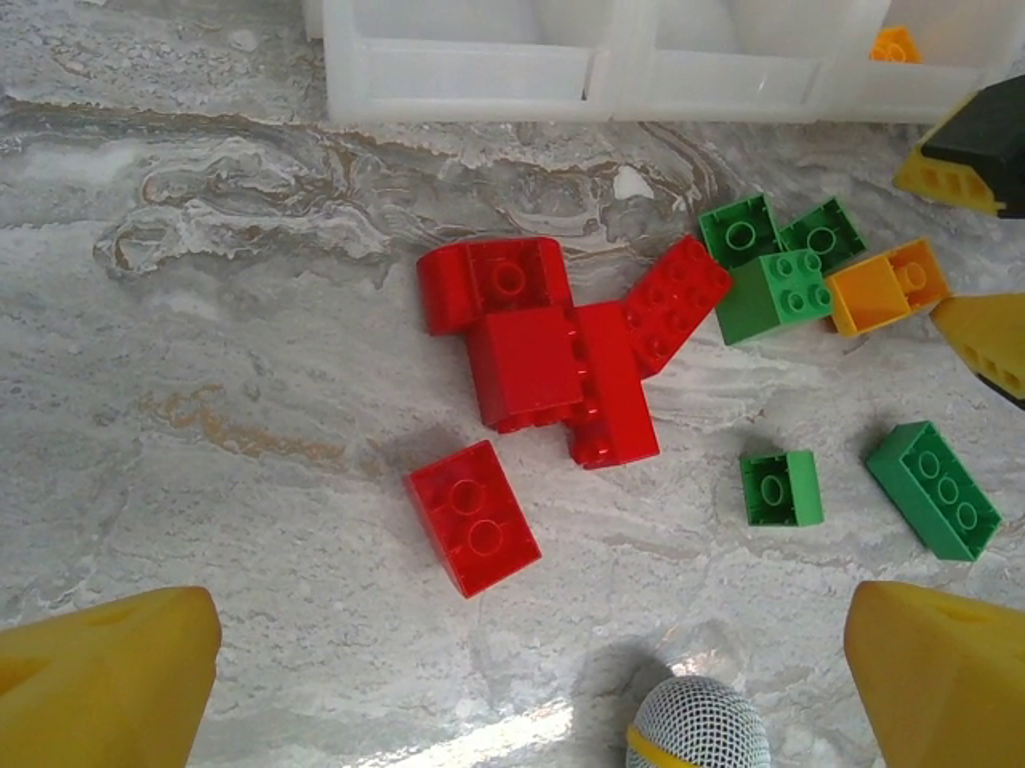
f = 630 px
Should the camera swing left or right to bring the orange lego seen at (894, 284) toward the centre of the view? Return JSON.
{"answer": "right"}
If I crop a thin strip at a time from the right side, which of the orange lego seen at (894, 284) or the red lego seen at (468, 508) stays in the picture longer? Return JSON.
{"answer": "the red lego"}
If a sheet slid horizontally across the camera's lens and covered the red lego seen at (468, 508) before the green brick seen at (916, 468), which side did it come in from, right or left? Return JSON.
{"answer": "left"}
